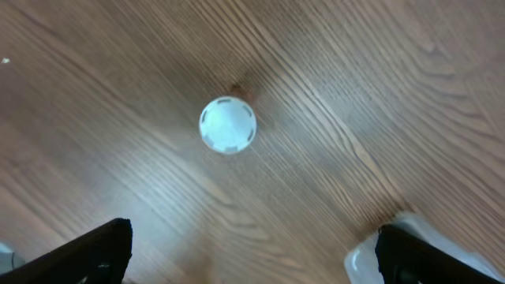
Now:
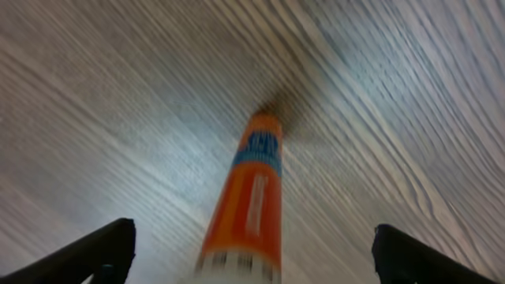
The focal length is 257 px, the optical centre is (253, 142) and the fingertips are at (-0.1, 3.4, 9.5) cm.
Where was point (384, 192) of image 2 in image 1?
[322, 139]
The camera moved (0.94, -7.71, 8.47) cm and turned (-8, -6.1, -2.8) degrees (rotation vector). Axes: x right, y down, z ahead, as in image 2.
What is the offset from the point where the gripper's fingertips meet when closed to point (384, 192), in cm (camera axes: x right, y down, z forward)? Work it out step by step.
Same point in image 1: (322, 139)
Lens distortion: small
Without the rotation = (322, 139) rotated by (8, 6.1, 2.8) degrees = (354, 106)
Parallax in y = 106 - 192 = -86 px
Pixels from centre = 106 - 142 = -36 px
Depth = (focal length * move down - pixels from centre * move ahead) / parallax = (257 * (-7.71) - (-36) * 8.47) / (-86) = (-1981.47 - (-304.92)) / (-86) = -1676.55 / (-86) = 19.5 cm
Right of the camera = (x - centre x) * depth / focal length = (384 - 253) * 19.5 / 257 = 9.9 cm
Down from the camera = (y - centre y) * depth / focal length = (192 - 142) * 19.5 / 257 = 3.8 cm
From the fingertips = (right, down, depth) - fingertips = (9.9, 3.8, 19.5) - (-0.1, 3.4, 9.5) = (10.0, 0.4, 10.0) cm
Is that point where the fingertips would close? no
